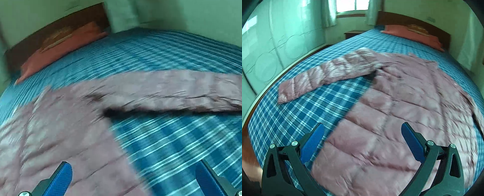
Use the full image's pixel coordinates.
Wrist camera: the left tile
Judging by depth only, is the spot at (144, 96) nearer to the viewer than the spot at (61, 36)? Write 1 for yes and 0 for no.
1
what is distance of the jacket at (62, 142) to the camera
299 mm.
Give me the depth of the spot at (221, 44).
508 mm.
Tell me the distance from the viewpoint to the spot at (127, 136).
274 mm.
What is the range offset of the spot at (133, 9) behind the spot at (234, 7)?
414 mm.
